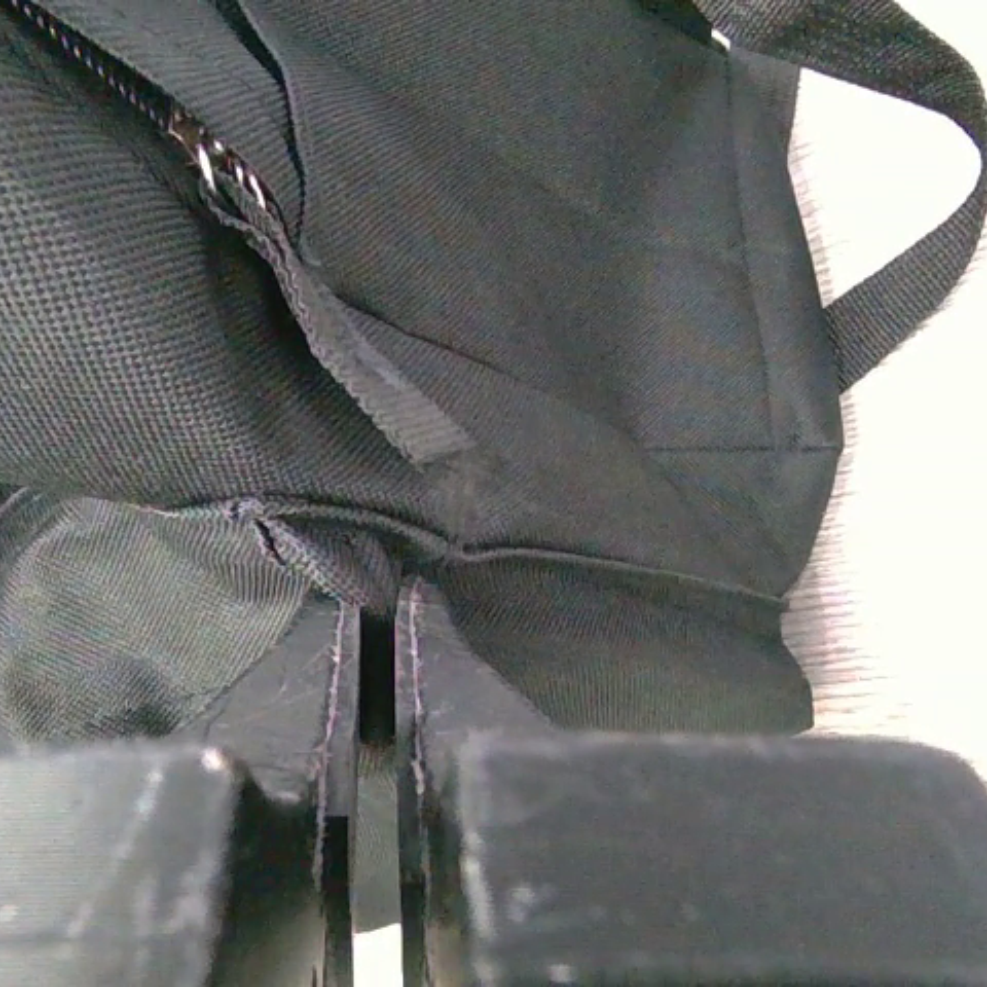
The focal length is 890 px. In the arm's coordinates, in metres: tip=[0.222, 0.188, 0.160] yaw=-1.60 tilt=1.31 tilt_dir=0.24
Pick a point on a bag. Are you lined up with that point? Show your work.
Bag: pixel (40, 311)
Where the gripper would land if lowered vertically: (381, 597)
Error right in the picture ≈ 0.010 m (as if seen from straight overhead; perspective puts the point's pixel left of the landing spot)
Error up in the picture ≈ 0.022 m
Picture right, in the arm's axes = (cos(yaw), sin(yaw)) = (cos(-1.60), sin(-1.60)) = (-0.029, -1.000)
Picture up, in the arm's axes = (-sin(yaw), cos(yaw)) = (1.000, -0.029)
Move = error right × picture right + error up × picture up = 0.010 × (-0.029, -1.000) + 0.022 × (1.000, -0.029) = (0.022, -0.011) m
Target = tip + move = (0.222, 0.188) + (0.022, -0.011) = (0.244, 0.177) m
Distance to move = √(0.022² + (-0.011)²) = 0.025 m
Lined up (within 0.02 m)? 0.025 ≥ 0.02, so no
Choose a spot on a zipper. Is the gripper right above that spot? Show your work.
Zipper: pixel (184, 134)
Where the gripper would land if lowered vertically: (381, 597)
Error right in the picture ≈ 0.024 m (as if seen from straight overhead; perspective puts the point's pixel left of the landing spot)
Error up in the picture ≈ 0.046 m
Picture right, in the arm's axes = (cos(yaw), sin(yaw)) = (cos(-1.60), sin(-1.60)) = (-0.029, -1.000)
Picture up, in the arm's axes = (-sin(yaw), cos(yaw)) = (1.000, -0.029)
Move = error right × picture right + error up × picture up = 0.024 × (-0.029, -1.000) + 0.046 × (1.000, -0.029) = (0.045, -0.025) m
Target = tip + move = (0.222, 0.188) + (0.045, -0.025) = (0.267, 0.163) m
Distance to move = √(0.045² + (-0.025)²) = 0.051 m
Lined up (within 0.02 m)? 0.051 ≥ 0.02, so no
